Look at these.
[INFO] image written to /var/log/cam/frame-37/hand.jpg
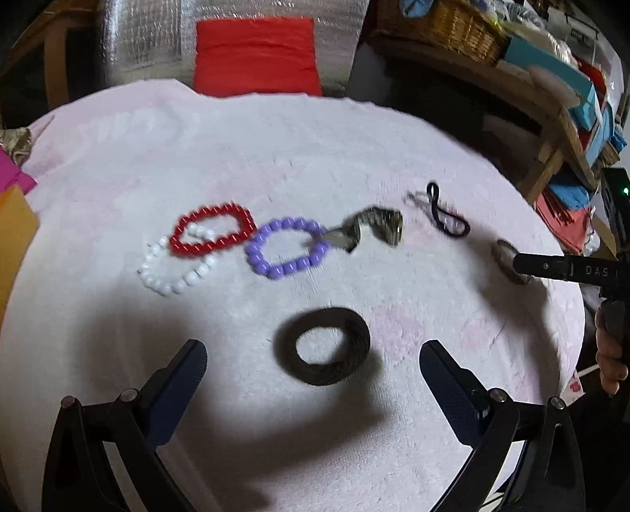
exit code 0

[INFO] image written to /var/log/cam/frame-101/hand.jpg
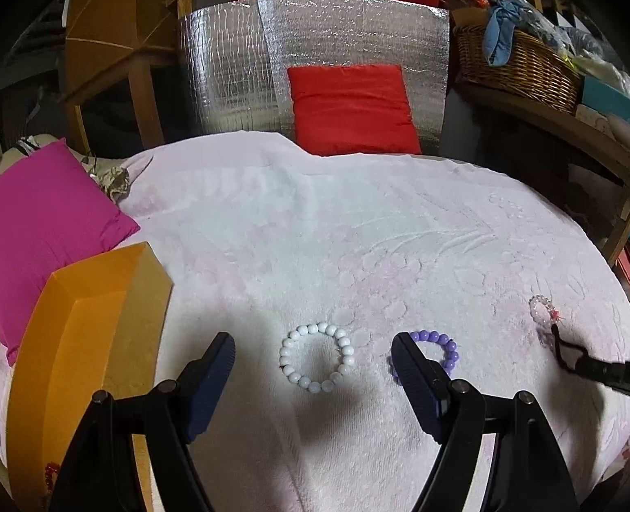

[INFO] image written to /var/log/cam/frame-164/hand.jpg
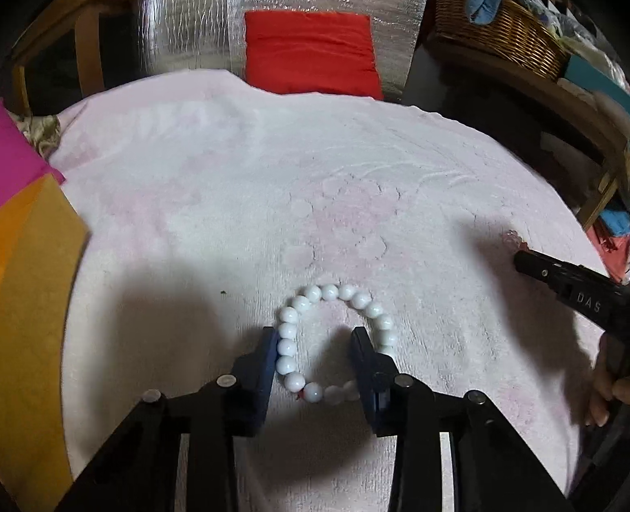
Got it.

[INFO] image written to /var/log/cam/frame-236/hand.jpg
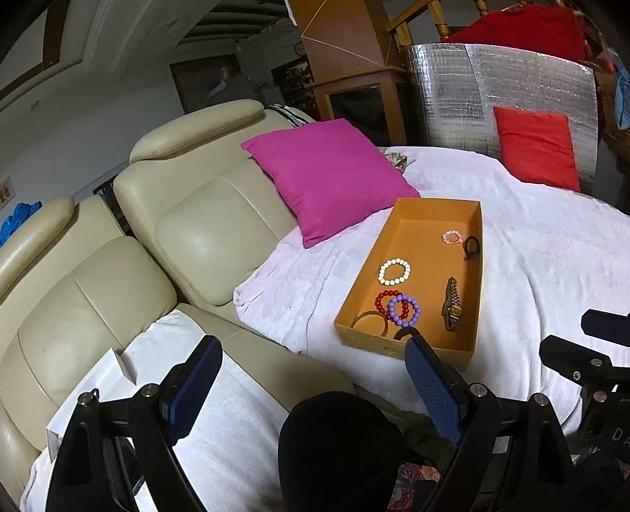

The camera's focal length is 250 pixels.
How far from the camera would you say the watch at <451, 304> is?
354 mm
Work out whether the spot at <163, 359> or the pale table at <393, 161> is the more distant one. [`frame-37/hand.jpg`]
The pale table at <393, 161>
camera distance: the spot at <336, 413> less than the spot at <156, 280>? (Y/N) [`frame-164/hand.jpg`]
Y
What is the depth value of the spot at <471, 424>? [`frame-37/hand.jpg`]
54 mm
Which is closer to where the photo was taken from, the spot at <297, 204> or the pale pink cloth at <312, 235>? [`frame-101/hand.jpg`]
The pale pink cloth at <312, 235>
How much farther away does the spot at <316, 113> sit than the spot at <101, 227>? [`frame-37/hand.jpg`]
256 mm
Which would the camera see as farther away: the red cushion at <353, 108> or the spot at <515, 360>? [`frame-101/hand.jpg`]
The red cushion at <353, 108>
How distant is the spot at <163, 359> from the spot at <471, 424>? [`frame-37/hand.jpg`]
146 mm
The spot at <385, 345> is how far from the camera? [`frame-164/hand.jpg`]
121 mm
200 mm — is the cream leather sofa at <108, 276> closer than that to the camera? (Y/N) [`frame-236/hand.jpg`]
N
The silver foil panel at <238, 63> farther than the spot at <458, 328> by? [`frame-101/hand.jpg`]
499 mm
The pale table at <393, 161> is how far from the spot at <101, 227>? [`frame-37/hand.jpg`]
343 mm
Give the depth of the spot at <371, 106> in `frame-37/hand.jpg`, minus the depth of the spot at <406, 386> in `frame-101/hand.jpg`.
476 mm
